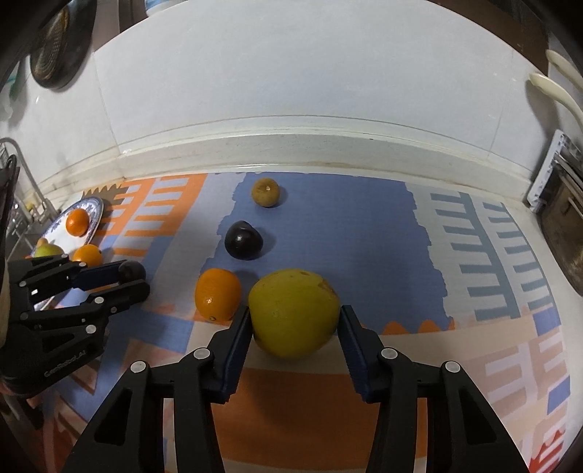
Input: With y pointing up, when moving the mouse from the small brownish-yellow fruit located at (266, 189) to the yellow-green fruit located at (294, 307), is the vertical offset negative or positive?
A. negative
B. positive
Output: A
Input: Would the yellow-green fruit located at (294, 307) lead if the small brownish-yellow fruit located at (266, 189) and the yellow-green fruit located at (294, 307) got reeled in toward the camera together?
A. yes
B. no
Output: A
